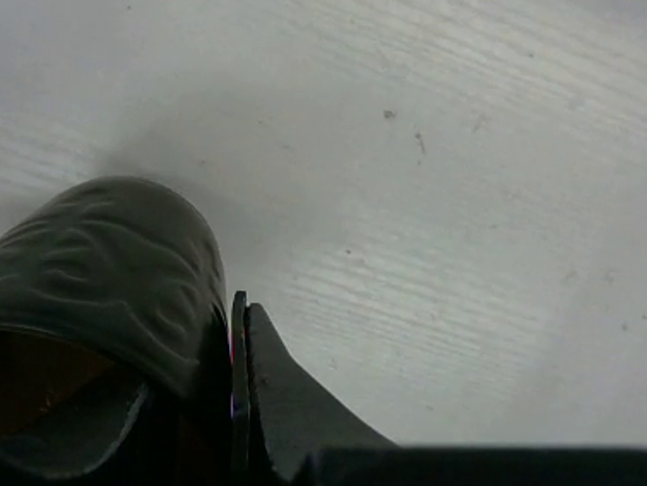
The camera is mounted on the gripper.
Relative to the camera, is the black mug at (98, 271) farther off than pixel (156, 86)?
Nope

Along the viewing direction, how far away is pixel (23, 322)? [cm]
Around 9.0 cm

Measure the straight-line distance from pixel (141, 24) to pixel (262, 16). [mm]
Around 33 mm

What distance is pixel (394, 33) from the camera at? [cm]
Around 18.5 cm

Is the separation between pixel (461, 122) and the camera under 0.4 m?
Yep

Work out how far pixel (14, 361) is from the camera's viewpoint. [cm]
Around 12.6 cm

